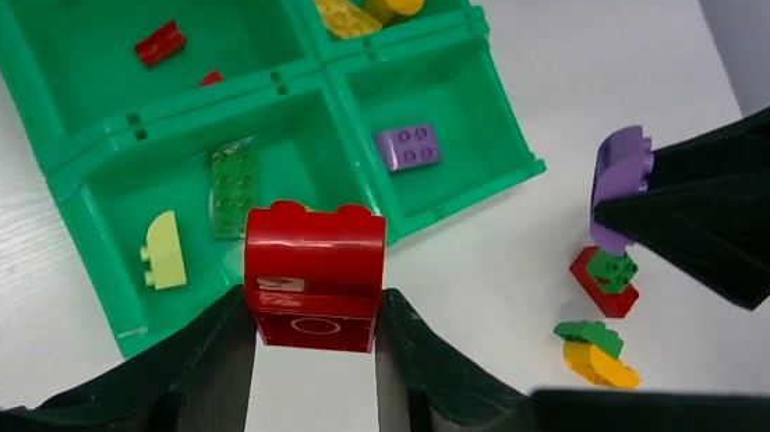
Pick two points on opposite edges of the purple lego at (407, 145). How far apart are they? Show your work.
True size ≈ 3.2 cm
Endpoints: (403, 126), (412, 166)
Size in pixels = √((412 - 403)² + (166 - 126)²) = 41 px
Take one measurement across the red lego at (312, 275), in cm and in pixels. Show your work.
True size ≈ 3.1 cm
Endpoints: (246, 271), (381, 280)
Size in pixels = √((381 - 246)² + (280 - 271)²) = 135 px
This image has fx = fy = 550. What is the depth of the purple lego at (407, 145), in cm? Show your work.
Distance from the camera = focal length · true size / size in pixels = 550 · 3.2 / 41 = 42.9 cm
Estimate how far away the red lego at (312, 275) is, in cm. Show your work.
Distance from the camera = focal length · true size / size in pixels = 550 · 3.1 / 135 = 12.6 cm
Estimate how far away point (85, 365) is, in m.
0.350
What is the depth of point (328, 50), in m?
0.340
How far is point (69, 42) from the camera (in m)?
0.365
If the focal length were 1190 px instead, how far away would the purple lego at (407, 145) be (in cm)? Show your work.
Distance from the camera = focal length · true size / size in pixels = 1190 · 3.2 / 41 = 92.9 cm
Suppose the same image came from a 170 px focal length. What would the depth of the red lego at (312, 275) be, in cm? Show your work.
Distance from the camera = focal length · true size / size in pixels = 170 · 3.1 / 135 = 3.9 cm
